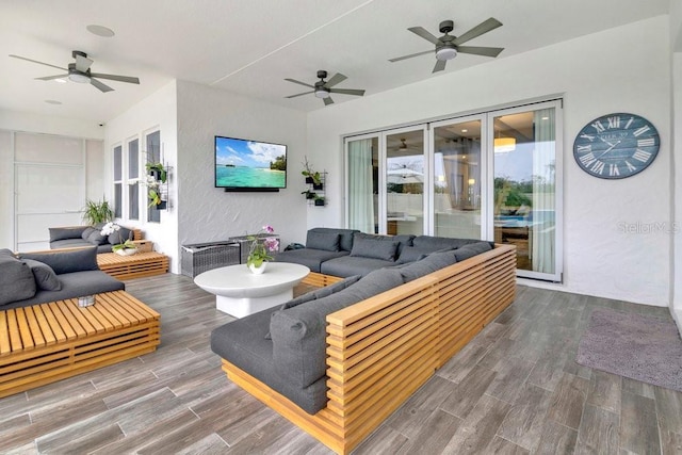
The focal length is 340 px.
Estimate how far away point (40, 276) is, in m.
3.102
